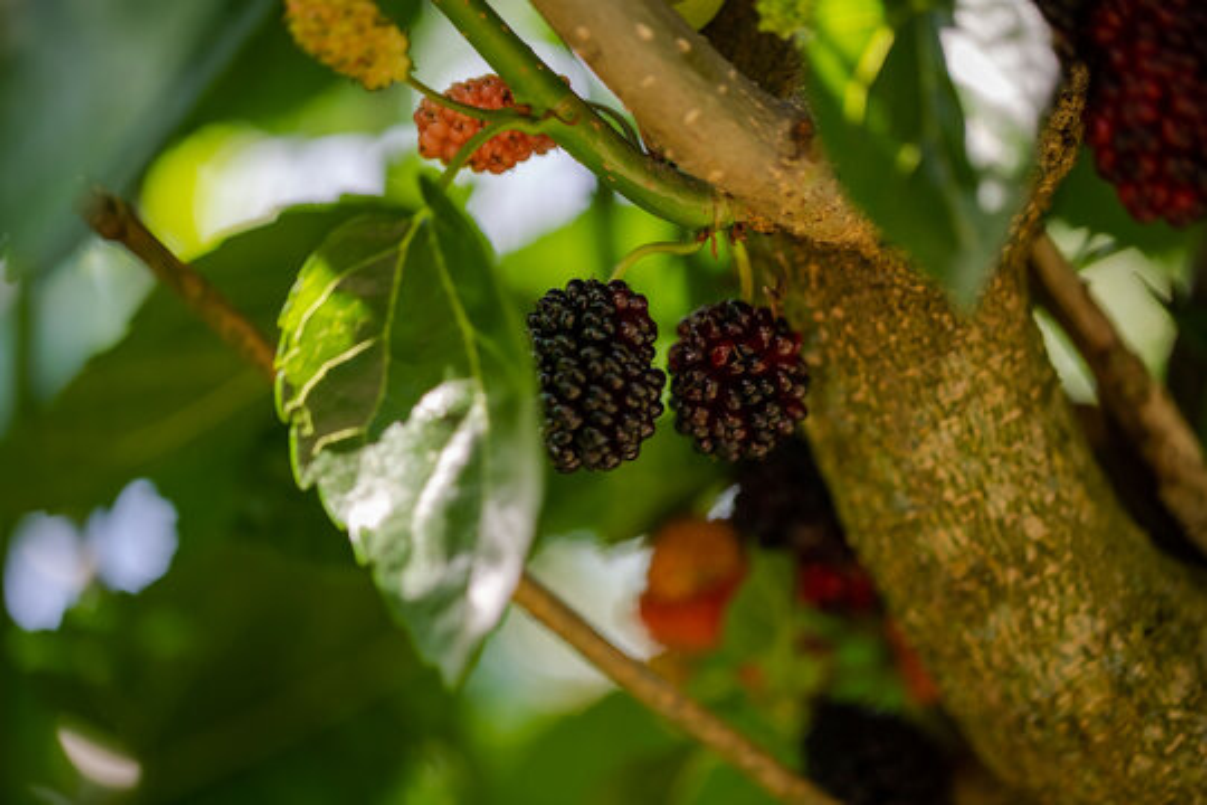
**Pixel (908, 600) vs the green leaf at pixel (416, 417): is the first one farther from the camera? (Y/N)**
Y.

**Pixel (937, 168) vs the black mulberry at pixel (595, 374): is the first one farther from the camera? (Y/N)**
N.

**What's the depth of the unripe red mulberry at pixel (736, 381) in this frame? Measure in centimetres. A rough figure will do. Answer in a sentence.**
Along the camera's viewing axis, the unripe red mulberry at pixel (736, 381) is 25 centimetres out.

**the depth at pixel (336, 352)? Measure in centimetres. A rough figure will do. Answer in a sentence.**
Seen from the camera, pixel (336, 352) lies at a depth of 23 centimetres.

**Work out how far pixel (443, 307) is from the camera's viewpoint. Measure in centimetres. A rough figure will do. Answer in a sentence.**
Pixel (443, 307) sits 23 centimetres from the camera.

